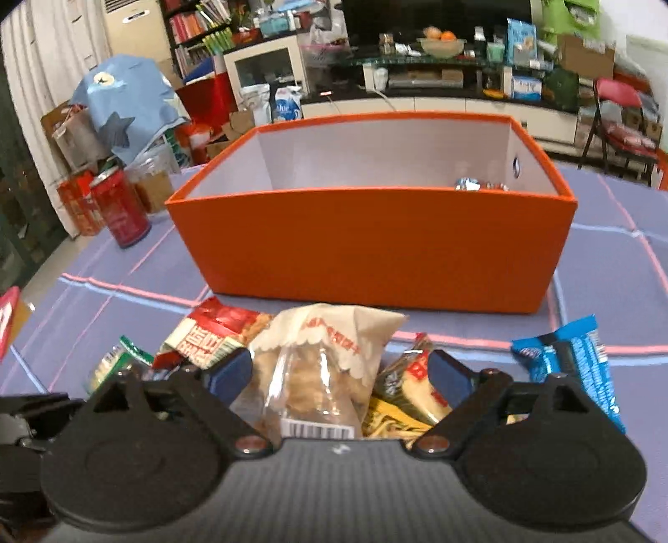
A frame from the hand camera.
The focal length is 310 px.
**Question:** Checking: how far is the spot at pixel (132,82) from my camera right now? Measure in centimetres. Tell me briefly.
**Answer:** I'd say 101.5 centimetres.

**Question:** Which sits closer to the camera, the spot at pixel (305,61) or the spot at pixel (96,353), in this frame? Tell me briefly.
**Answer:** The spot at pixel (96,353), it seems.

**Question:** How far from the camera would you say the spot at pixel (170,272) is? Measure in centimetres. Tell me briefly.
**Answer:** The spot at pixel (170,272) sits about 32.1 centimetres away.

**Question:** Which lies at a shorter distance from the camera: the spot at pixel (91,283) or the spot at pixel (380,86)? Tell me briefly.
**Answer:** The nearer one is the spot at pixel (91,283).

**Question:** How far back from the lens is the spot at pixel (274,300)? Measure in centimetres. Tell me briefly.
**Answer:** Approximately 26.3 centimetres.

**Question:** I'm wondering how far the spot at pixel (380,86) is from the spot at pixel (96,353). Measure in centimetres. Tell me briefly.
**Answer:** About 152.2 centimetres apart.

